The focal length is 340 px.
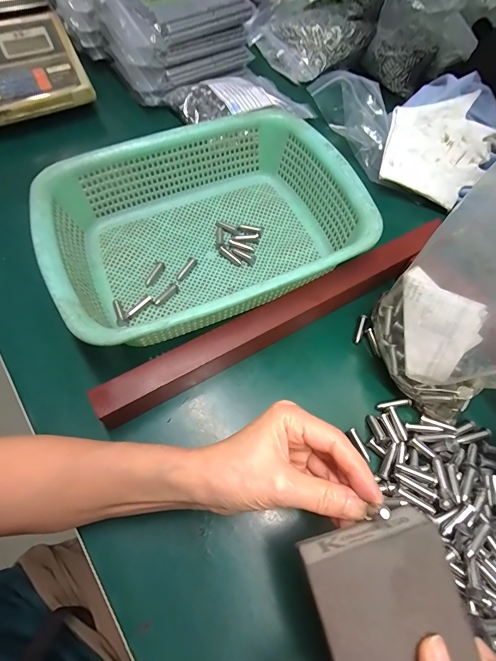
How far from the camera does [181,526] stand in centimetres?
25.9

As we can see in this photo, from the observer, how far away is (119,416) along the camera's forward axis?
0.900ft

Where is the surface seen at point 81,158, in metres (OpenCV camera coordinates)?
(-0.165, -0.171, 0.332)

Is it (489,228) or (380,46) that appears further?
(380,46)

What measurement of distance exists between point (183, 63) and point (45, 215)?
1.146 ft

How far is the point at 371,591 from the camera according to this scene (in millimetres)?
164

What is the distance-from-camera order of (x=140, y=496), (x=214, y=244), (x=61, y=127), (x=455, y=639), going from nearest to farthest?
(x=455, y=639), (x=140, y=496), (x=214, y=244), (x=61, y=127)

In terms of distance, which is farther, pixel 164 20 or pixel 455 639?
pixel 164 20

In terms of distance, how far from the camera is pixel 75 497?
0.22m

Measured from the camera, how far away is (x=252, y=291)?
0.27 m

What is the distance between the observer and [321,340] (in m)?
0.34

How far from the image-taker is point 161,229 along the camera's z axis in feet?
1.31

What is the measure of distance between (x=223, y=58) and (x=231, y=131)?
0.741ft

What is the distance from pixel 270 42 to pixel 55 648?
84.6 cm

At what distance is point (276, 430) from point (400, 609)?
0.10 metres

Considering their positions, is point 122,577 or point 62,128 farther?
point 62,128

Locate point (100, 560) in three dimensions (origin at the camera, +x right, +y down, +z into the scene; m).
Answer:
(-0.105, 0.164, 0.239)

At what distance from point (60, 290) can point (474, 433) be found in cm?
37.2

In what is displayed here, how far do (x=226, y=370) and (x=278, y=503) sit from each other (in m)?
0.15

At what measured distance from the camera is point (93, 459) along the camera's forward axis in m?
0.22

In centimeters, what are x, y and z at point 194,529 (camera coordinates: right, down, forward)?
(-4.2, 15.4, 26.0)

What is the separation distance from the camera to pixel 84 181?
0.34 m

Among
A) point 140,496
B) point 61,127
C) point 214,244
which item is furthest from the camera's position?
point 61,127
